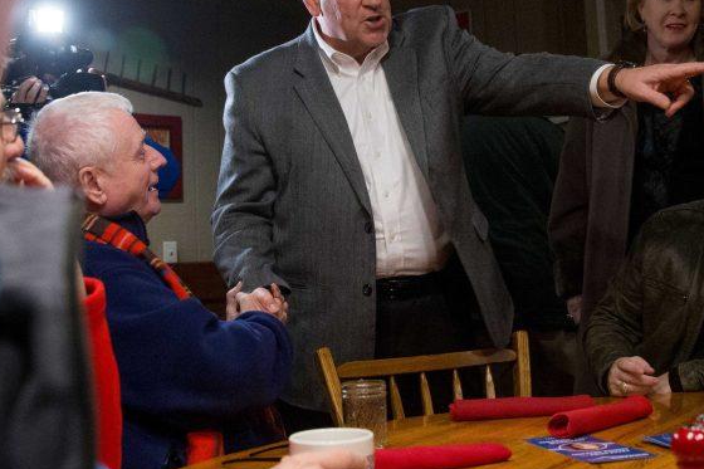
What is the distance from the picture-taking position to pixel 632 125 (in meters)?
2.89

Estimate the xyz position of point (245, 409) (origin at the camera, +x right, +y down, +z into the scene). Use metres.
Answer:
(-0.20, 0.33, 1.86)

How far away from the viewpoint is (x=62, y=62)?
11.3ft

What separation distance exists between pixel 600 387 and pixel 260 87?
1240mm

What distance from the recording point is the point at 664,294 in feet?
8.08

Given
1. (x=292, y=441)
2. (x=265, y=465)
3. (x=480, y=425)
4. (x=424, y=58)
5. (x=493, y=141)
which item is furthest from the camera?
(x=493, y=141)

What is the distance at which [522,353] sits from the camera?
87.2 inches

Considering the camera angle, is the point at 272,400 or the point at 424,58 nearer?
the point at 272,400

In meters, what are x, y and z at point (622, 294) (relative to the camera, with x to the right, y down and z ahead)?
(0.74, 0.16, 2.55)

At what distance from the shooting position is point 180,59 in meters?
6.09

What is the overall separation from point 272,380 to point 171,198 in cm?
427

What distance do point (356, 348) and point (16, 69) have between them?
149cm

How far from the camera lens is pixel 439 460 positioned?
1.47 meters

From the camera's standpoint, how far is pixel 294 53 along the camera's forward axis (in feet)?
8.88

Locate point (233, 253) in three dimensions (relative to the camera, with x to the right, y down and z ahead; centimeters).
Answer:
(-31, 5, 249)

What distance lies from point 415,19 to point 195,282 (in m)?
3.25

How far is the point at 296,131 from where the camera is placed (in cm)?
259

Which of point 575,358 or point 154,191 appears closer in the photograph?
point 154,191

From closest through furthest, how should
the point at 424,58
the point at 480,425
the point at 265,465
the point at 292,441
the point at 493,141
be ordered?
the point at 292,441, the point at 265,465, the point at 480,425, the point at 424,58, the point at 493,141

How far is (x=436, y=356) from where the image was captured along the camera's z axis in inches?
84.4

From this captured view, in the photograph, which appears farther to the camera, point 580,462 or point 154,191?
point 154,191

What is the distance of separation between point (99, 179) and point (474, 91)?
44.7 inches

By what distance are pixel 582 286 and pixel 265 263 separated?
115 centimetres
